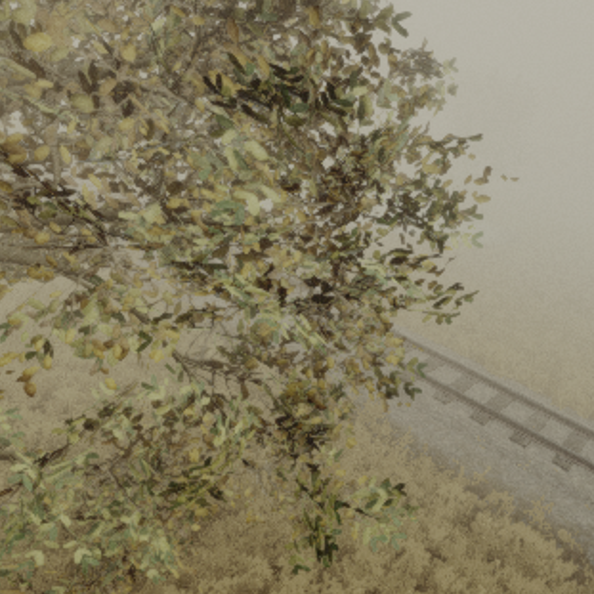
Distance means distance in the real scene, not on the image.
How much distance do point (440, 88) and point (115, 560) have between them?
18.9 feet

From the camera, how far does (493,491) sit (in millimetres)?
11769

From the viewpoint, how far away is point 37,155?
3976mm

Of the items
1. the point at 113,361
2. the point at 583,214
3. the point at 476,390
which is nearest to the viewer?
the point at 113,361

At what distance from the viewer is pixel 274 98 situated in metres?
3.04

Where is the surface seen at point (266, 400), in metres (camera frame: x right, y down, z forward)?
(-0.51, 2.12, 14.01)

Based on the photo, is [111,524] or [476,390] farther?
[476,390]

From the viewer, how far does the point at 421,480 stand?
12065 mm

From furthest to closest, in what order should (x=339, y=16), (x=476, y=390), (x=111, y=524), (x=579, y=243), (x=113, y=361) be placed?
(x=579, y=243), (x=476, y=390), (x=111, y=524), (x=113, y=361), (x=339, y=16)

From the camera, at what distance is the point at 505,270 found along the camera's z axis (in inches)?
1121

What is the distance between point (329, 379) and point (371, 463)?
2.48 m

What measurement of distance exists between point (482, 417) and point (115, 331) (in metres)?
11.6

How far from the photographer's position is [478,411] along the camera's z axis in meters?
14.0

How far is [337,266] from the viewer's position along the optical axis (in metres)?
4.12

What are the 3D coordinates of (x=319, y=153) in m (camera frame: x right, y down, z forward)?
(0.16, -0.89, 3.72)

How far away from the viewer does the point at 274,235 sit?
3666mm

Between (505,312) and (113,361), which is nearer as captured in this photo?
(113,361)

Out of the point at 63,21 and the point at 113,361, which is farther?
the point at 113,361

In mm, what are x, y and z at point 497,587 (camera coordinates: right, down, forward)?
(3256, 4534, 10017)

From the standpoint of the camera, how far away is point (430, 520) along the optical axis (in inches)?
431

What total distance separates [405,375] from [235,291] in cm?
1192

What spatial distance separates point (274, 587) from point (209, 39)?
7.36 m

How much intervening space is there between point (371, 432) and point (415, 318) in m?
7.38
